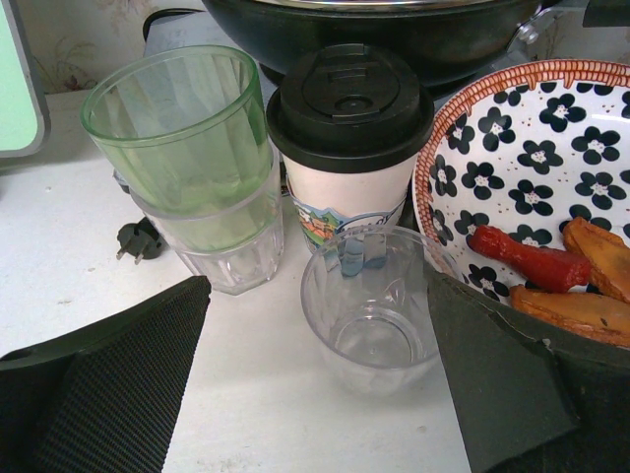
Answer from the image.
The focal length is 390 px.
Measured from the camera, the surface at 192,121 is 22.4 centimeters away.
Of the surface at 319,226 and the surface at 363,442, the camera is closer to the surface at 363,442.
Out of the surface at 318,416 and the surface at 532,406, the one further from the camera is the surface at 318,416.
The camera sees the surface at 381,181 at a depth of 19.7 centimeters.
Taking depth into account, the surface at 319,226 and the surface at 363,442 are 12.1 centimeters apart.
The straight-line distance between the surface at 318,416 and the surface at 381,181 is 13.1 centimeters.
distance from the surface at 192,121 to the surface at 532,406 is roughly 21.3 centimeters
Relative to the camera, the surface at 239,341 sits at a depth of 24.2 centimeters.
